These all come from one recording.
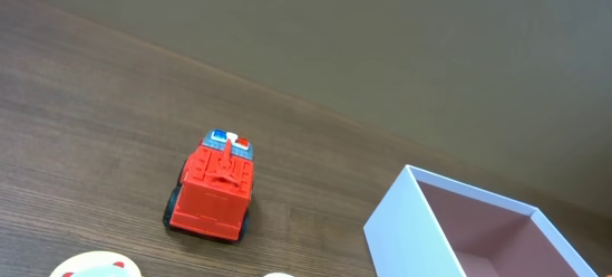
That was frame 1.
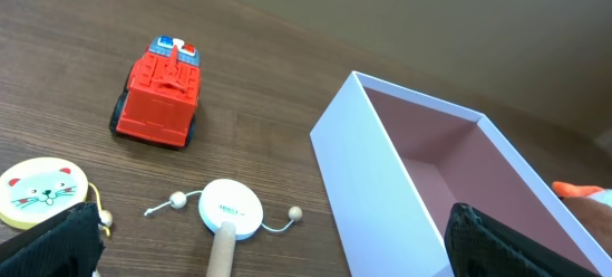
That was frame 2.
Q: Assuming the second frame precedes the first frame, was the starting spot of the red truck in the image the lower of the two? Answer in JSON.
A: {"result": "no"}
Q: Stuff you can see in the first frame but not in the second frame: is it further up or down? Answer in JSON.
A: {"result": "up"}
